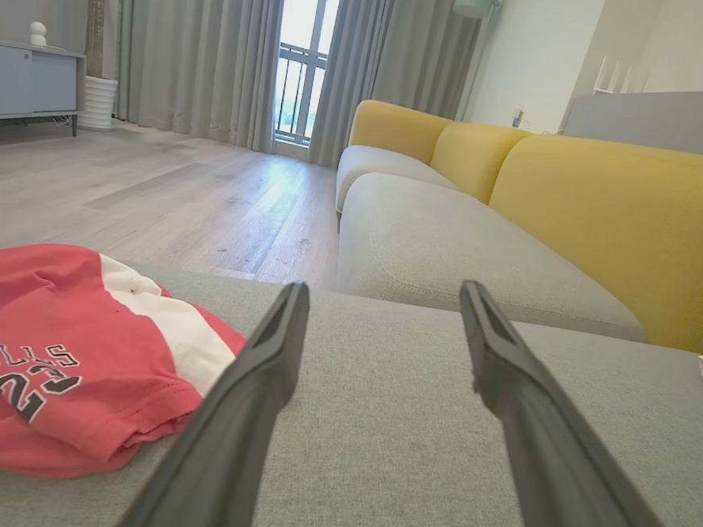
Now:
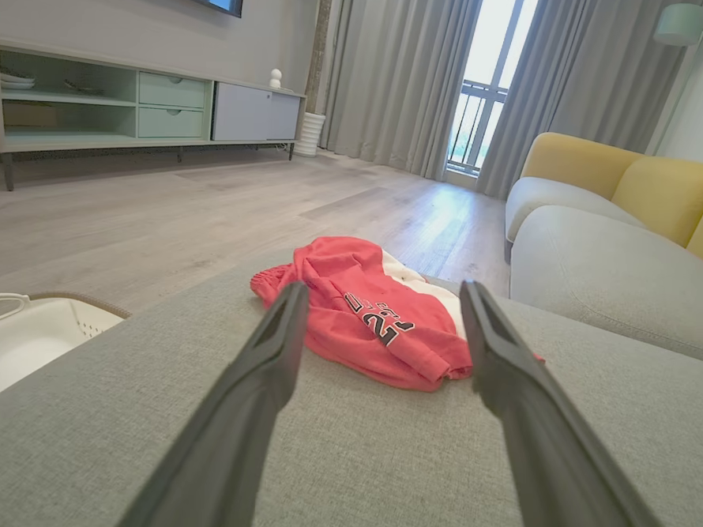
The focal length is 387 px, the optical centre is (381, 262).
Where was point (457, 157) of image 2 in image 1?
[285, 127]
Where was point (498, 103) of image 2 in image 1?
[320, 70]
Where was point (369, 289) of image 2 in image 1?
[46, 325]
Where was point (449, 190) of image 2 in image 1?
[280, 162]
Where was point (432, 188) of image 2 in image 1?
[261, 161]
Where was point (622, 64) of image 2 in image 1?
[429, 33]
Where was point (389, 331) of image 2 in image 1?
[33, 399]
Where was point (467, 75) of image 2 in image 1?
[283, 38]
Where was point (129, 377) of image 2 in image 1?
out of view
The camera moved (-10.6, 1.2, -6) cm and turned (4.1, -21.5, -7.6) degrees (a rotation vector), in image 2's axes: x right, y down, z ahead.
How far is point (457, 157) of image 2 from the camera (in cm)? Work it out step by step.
In image 1: (285, 127)
Lens distortion: small
Without the rotation = (285, 127) rotated by (-4.1, 21.5, 7.6) degrees = (449, 158)
Parallax in x = 449 - 457 = -8 px, too small to triangulate
Depth by eye ≈ 387.9 cm
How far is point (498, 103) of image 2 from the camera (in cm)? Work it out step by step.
In image 1: (320, 70)
Lens distortion: small
Without the rotation = (320, 70) rotated by (-4.1, 21.5, 7.6) degrees = (491, 103)
Parallax in x = 491 - 498 = -7 px, too small to triangulate
Depth by eye ≈ 361.4 cm
